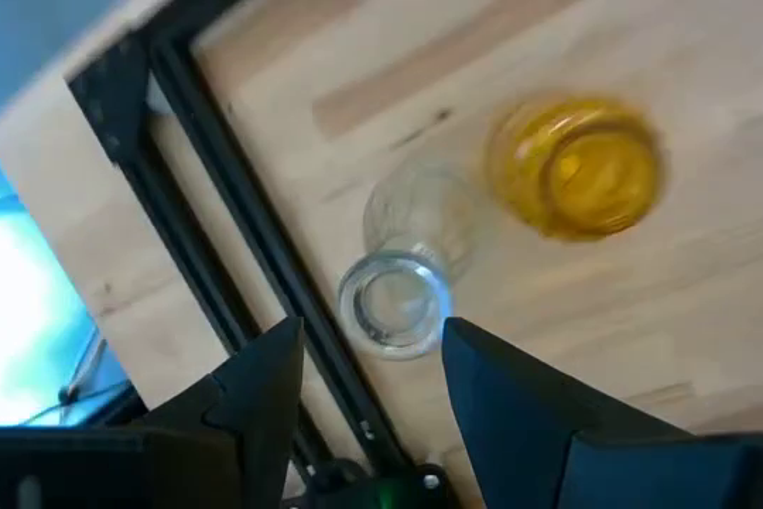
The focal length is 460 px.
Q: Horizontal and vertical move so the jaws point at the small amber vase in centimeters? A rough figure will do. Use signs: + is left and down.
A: -7, -3
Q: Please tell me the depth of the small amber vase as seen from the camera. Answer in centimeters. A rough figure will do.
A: 15
